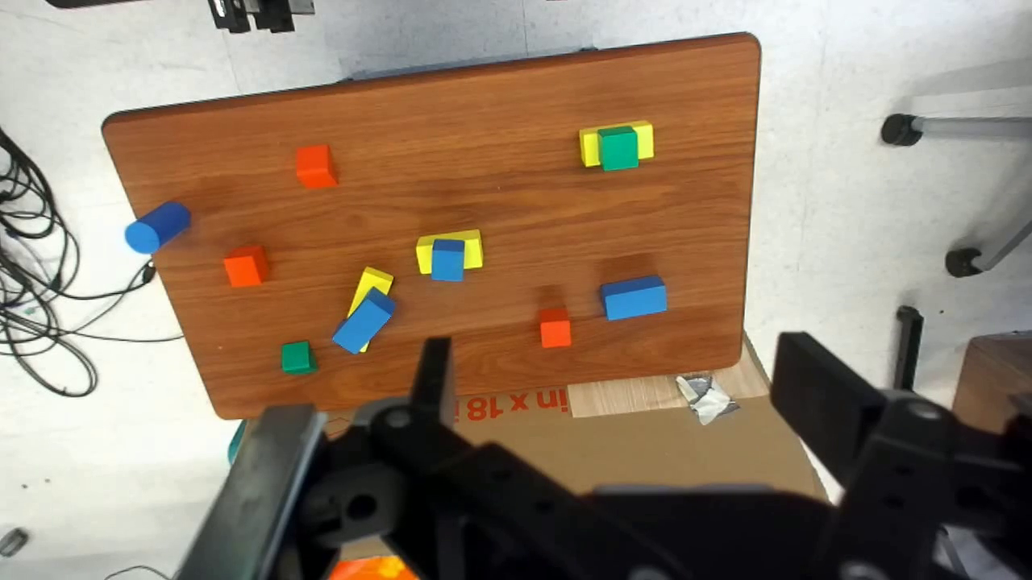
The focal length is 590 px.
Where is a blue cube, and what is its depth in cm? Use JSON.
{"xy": [447, 261], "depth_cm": 52.0}
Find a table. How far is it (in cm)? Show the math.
Location: (516, 176)
Opposite edges: (157, 269), (750, 198)
Size in the image = sqrt((750 - 157)^2 + (269 - 198)^2) = 597 px
Physical size ≈ 58.6 cm
Distance = focal length * physical size / size in the image = 590 * 58.6 / 597 = 57.9 cm
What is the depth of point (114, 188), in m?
1.22
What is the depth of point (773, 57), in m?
1.14
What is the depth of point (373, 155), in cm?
54.5
